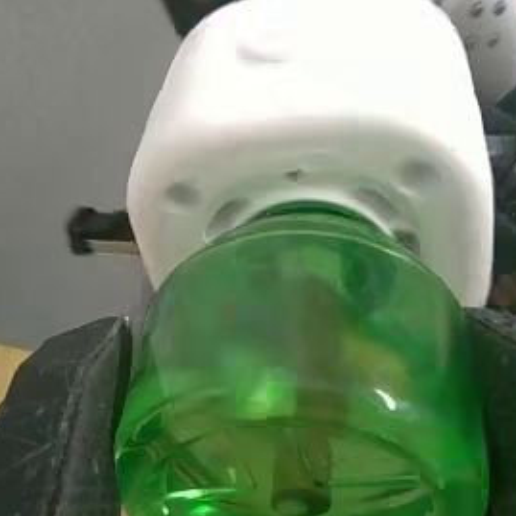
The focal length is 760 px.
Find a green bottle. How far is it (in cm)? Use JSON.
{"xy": [294, 409], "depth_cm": 7.7}
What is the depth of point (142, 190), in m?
0.107
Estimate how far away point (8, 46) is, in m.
0.628
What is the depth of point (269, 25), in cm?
11.6
